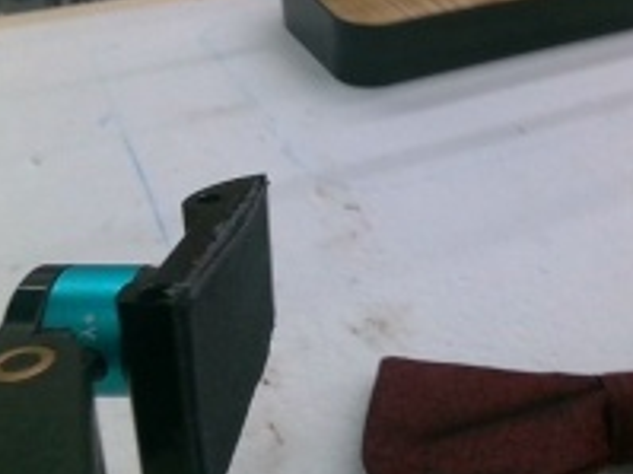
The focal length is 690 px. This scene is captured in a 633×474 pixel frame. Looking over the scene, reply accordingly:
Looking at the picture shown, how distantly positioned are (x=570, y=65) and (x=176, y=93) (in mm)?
183

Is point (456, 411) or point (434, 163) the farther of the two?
point (434, 163)

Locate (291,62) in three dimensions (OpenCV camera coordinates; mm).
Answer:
(-11, -83, 325)

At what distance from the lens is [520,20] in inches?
12.22

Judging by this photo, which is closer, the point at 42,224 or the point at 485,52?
the point at 42,224

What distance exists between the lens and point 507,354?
18.6cm

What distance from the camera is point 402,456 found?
15.1cm

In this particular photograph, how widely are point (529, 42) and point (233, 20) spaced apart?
0.153m

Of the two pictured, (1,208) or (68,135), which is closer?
(1,208)

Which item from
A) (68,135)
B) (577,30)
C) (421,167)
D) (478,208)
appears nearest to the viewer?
(478,208)

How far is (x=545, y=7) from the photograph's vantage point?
0.312 meters

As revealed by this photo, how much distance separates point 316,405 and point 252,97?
0.163m

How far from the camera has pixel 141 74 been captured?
0.320 metres

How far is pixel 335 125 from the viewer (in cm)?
28.0

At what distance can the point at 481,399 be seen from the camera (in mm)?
155

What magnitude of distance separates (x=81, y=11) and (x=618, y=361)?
333mm

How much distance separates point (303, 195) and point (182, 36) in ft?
0.493

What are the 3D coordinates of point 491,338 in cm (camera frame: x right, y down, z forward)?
(4.9, 2.8, 19.1)

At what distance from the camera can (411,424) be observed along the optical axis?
0.156 meters

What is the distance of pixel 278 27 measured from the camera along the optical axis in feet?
1.173

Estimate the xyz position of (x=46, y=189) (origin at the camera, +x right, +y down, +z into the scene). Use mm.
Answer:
(-94, -17, 255)

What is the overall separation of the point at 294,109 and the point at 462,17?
8.6 centimetres

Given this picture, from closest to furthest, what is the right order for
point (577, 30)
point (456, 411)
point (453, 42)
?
point (456, 411) → point (453, 42) → point (577, 30)
